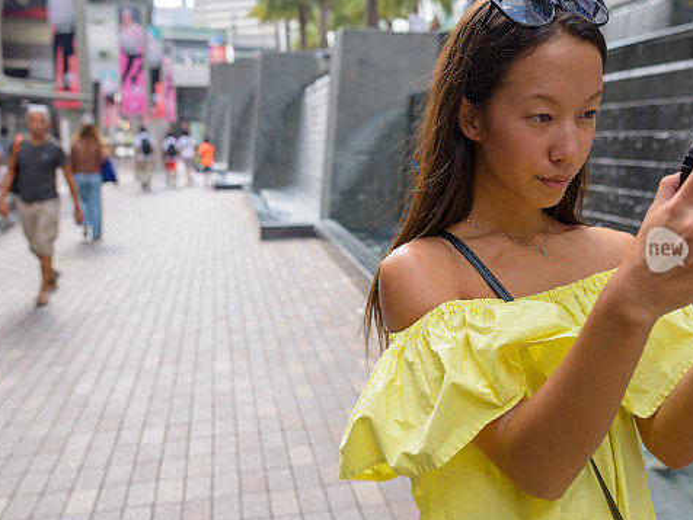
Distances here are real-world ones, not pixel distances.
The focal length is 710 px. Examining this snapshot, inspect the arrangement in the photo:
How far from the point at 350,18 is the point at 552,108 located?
4414 centimetres

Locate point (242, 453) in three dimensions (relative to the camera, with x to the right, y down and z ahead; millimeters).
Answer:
(-571, 1070, 3995)

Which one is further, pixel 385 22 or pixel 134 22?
pixel 385 22

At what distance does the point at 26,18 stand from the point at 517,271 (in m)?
50.0

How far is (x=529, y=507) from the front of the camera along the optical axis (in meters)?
1.09

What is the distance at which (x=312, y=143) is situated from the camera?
18032 mm

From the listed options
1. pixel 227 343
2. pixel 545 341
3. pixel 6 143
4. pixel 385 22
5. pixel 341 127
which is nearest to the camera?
pixel 545 341

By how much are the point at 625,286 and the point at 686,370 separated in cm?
45

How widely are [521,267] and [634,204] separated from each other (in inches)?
247

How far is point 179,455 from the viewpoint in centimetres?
400

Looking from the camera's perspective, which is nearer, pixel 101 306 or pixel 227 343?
pixel 227 343

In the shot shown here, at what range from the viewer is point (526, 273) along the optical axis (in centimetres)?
121

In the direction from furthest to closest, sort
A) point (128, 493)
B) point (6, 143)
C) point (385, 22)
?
1. point (385, 22)
2. point (6, 143)
3. point (128, 493)

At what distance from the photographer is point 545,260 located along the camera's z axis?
49.7 inches

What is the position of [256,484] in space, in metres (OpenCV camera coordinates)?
(-0.45, 1.13, 3.65)

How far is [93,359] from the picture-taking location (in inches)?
223

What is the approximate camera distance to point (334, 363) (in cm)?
542

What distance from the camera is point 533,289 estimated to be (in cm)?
119

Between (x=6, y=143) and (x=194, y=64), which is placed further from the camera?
(x=194, y=64)

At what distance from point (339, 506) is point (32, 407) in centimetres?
237

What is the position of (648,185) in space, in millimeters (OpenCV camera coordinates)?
(2904, -713, 6673)

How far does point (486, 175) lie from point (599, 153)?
22.9 feet

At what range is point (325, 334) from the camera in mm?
6206
